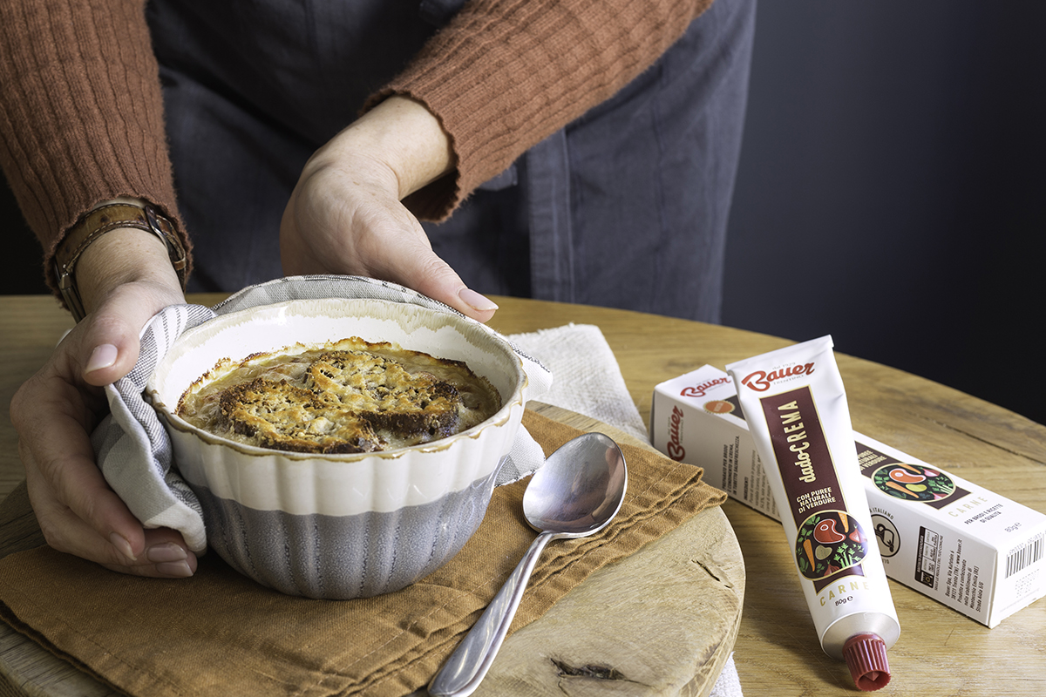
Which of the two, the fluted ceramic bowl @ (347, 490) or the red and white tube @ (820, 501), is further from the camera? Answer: the red and white tube
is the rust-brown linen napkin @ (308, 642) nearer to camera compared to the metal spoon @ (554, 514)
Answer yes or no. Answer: yes
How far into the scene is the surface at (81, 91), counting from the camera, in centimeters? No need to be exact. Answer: 72 centimeters
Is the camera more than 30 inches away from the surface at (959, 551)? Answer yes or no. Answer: no
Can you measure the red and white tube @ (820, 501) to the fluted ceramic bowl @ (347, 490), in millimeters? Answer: 205 millimeters
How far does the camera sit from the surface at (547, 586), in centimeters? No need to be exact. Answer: 51 centimeters
